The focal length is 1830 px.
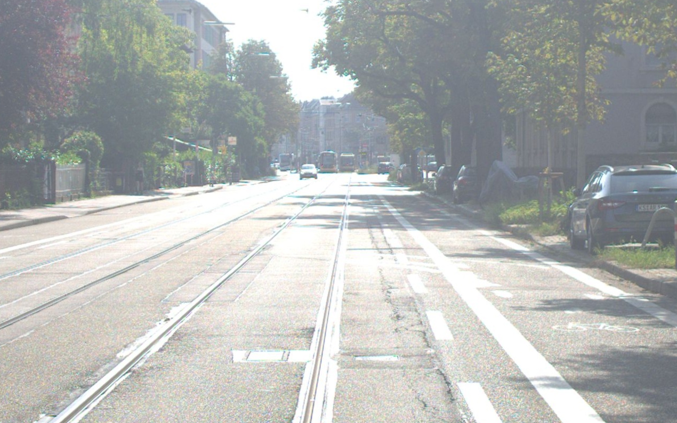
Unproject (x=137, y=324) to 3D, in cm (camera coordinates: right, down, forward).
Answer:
(-206, 115, 1871)

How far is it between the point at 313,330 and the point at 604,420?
6.75 meters

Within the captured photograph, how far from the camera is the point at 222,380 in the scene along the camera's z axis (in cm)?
1366

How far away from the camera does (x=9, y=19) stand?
180ft

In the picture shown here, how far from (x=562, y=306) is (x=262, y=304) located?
353 cm

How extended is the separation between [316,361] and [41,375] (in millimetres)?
2441

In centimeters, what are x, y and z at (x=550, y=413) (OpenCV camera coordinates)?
(139, 131, 1199)

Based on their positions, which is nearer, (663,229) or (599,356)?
(599,356)

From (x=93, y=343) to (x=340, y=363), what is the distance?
112 inches

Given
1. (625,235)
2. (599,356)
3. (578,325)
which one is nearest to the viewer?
(599,356)

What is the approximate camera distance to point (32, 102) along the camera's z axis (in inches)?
2165

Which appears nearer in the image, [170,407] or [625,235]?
[170,407]

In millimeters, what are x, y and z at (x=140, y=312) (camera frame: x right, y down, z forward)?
(-2191, 1112, 20284)

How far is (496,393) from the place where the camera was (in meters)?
13.0

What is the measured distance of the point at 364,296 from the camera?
22.7m

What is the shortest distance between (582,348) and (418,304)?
510 centimetres

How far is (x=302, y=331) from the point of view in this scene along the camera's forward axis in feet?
58.1

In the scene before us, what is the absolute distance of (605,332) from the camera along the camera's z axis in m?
18.1

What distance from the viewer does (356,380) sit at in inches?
548

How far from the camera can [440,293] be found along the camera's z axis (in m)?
23.3

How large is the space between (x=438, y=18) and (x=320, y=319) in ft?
145

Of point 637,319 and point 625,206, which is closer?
point 637,319

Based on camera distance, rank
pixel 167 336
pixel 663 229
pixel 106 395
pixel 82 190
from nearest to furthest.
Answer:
pixel 106 395
pixel 167 336
pixel 663 229
pixel 82 190
